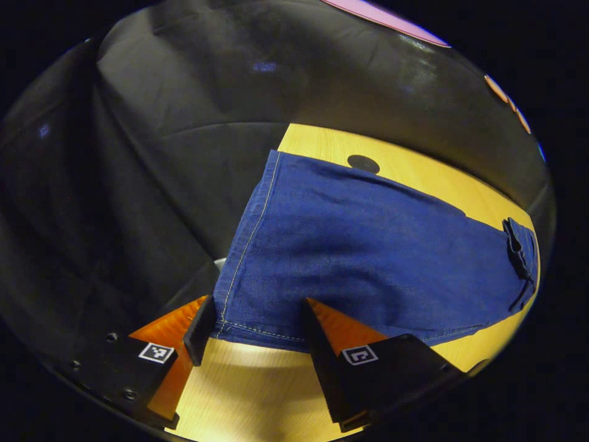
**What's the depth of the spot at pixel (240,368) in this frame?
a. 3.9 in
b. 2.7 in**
a

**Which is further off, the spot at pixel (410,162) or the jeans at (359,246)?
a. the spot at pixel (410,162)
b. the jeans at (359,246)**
a

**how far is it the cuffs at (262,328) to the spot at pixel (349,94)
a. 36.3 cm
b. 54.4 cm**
a

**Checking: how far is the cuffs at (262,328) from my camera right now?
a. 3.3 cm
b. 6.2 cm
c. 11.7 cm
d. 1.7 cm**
c

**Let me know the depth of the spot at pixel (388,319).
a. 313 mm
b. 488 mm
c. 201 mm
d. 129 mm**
d

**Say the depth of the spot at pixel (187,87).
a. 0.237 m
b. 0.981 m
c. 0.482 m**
a

